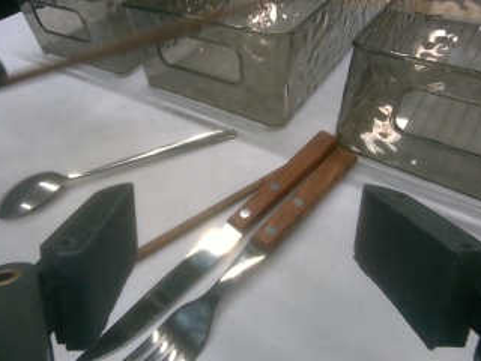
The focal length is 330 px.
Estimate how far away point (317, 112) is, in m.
0.269
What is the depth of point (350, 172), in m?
0.222
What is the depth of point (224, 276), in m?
0.179
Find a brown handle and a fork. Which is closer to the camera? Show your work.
Brown handle: pixel (299, 203), depth: about 19.5 cm
Fork: pixel (175, 342), depth: about 15.8 cm
Depths: 15.8 < 19.5
Closer: fork
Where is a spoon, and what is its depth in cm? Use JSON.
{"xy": [32, 193], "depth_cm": 23.6}
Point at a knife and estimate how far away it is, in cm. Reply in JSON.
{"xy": [217, 242], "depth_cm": 19.4}
